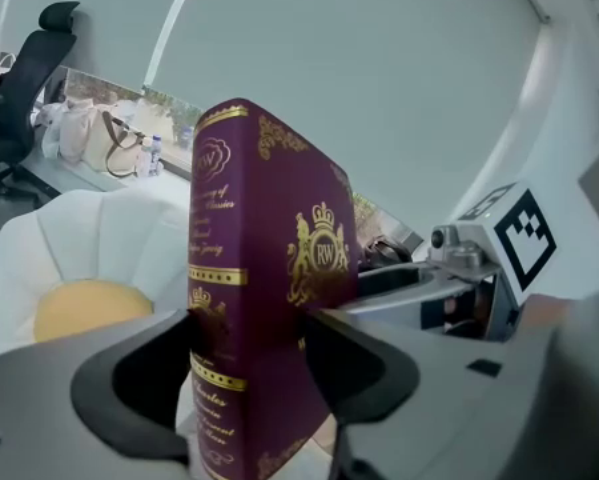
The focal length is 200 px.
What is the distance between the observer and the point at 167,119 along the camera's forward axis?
971 millimetres

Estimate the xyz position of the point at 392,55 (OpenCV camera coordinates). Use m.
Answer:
(0.446, -0.756, 0.648)

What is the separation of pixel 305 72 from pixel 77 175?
3.860ft

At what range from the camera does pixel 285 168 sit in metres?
0.109

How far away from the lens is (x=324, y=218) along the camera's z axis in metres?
0.136

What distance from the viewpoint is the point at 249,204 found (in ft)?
0.304

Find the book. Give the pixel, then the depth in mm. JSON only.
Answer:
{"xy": [264, 259], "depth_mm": 100}

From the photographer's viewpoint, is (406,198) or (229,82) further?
(406,198)

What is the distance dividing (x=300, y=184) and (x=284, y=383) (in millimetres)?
120

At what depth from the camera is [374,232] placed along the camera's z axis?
148.8 centimetres

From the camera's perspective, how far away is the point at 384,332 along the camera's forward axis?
3.39 inches

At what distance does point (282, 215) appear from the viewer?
0.108 m

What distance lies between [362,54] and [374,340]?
100.4 cm

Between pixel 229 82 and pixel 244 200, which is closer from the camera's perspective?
pixel 244 200

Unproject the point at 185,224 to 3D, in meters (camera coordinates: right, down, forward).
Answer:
(-0.419, -0.050, 0.662)

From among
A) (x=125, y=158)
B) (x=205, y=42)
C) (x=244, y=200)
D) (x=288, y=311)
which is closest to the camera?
(x=244, y=200)

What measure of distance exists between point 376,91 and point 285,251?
0.958 metres

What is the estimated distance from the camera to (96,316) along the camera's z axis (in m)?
0.417
